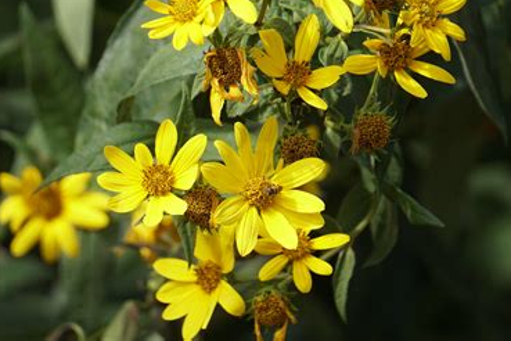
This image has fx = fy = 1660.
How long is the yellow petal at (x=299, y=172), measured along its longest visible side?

0.022 metres

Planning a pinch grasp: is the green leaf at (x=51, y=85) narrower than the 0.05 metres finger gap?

Yes

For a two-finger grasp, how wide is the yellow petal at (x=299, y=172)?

0.009 metres

